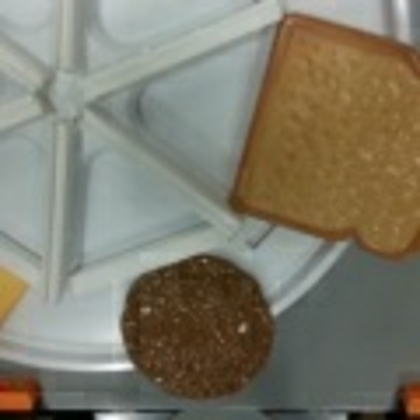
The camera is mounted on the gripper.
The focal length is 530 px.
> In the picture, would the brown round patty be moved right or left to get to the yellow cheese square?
left
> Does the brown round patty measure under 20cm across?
yes
